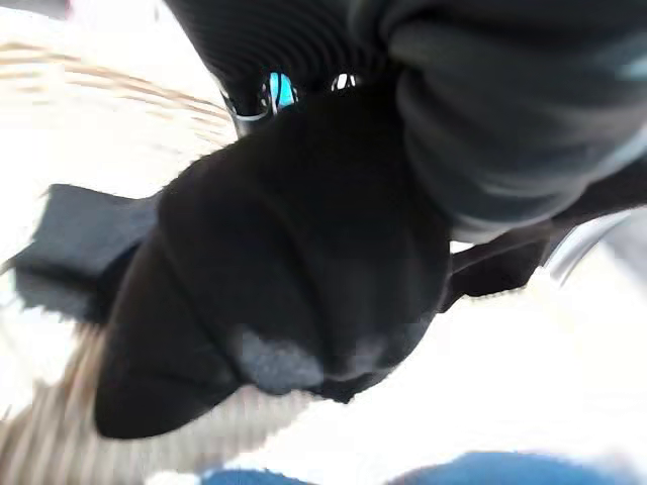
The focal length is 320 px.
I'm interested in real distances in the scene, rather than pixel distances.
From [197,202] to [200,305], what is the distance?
0.023 meters

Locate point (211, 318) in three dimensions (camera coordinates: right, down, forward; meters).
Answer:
(-0.027, 0.013, 0.072)

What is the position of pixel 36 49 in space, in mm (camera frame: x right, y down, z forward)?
(-137, -99, 146)

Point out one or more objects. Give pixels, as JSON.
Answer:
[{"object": "bunched dark cloth", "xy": [283, 263]}]

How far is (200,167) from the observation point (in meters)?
0.072

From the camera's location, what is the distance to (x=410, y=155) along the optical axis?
0.066 meters

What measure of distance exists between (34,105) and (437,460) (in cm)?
23.3

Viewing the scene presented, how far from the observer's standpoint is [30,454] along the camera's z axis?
0.261 ft

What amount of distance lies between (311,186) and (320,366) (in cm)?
4.3

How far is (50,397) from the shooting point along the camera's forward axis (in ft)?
0.293

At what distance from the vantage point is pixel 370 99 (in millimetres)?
70

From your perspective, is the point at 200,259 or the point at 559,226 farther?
the point at 559,226

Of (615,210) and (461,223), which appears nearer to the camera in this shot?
(461,223)

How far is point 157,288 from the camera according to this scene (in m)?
0.074

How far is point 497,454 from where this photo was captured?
0.239 feet

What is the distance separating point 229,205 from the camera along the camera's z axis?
0.069 metres
